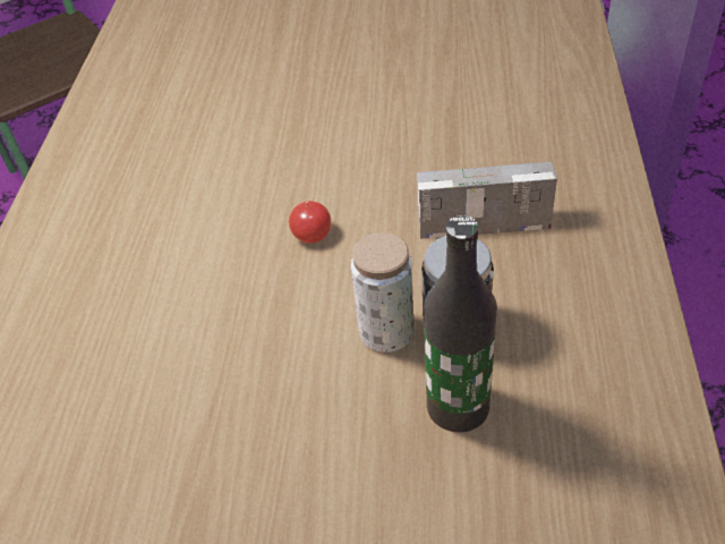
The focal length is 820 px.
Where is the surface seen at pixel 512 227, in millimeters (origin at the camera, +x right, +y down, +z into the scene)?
(215, -64, 1181)

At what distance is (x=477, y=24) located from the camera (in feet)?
5.154

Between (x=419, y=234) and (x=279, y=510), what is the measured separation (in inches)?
18.15

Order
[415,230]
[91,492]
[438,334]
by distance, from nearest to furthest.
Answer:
[438,334] < [91,492] < [415,230]

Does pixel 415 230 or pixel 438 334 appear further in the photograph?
pixel 415 230

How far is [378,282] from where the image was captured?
3.142 ft

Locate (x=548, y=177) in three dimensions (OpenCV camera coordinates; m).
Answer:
(0.253, -0.128, 1.120)

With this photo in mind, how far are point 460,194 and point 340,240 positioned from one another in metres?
0.191

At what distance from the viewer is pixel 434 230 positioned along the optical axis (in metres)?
1.180

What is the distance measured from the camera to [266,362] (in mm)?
1061

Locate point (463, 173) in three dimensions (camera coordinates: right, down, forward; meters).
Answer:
(0.140, -0.135, 1.137)

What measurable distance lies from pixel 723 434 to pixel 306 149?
4.232 ft

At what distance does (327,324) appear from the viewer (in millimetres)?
1096

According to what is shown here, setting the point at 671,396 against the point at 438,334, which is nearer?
the point at 438,334

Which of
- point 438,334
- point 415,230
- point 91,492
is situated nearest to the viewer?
point 438,334

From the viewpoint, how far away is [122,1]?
1730 millimetres

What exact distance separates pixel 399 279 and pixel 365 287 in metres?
0.041

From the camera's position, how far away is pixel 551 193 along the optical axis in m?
1.136

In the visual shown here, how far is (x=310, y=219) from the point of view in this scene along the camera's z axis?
116.1 centimetres

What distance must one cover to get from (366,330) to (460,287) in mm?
245

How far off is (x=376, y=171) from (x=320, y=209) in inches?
6.60

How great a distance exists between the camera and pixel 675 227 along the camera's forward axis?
8.064 ft
